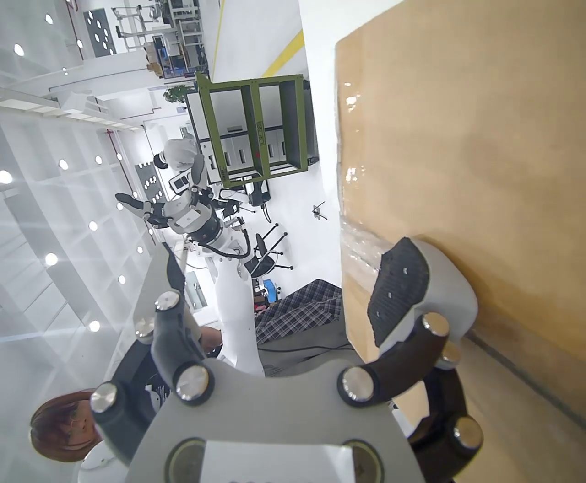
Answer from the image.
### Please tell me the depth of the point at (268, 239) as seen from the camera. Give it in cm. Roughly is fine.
Roughly 379 cm

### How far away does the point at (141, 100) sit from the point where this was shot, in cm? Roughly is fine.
Roughly 569 cm

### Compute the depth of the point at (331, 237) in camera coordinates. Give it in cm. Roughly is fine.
Roughly 194 cm

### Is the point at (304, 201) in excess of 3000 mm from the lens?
Nope

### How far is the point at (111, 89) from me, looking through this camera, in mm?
Roughly 5226 mm

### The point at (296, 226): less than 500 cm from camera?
Yep

